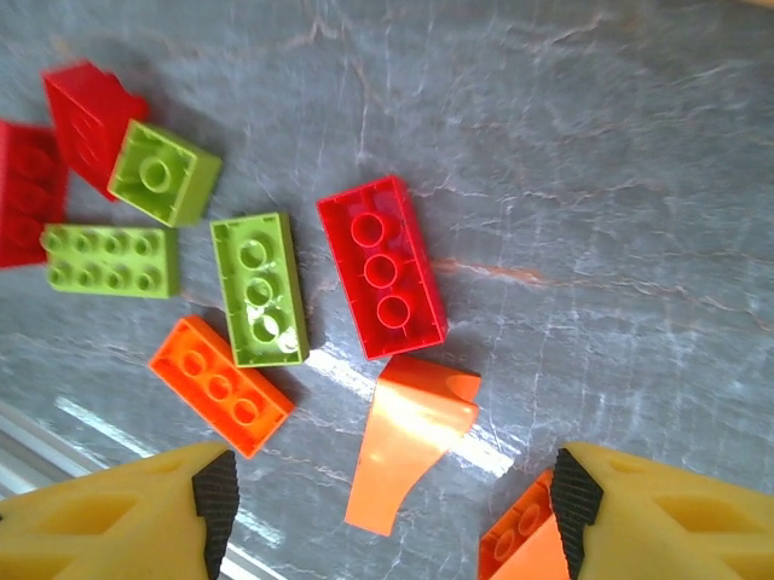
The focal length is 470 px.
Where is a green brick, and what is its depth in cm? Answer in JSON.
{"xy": [260, 289], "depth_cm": 20.4}
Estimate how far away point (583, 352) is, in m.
0.187
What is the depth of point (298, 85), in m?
0.193
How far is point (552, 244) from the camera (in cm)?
18.3
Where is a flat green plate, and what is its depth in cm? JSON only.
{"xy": [109, 260], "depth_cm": 21.5}
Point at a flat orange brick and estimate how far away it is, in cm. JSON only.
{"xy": [220, 387], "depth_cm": 21.6}
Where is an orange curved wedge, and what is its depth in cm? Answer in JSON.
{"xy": [413, 435], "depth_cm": 17.4}
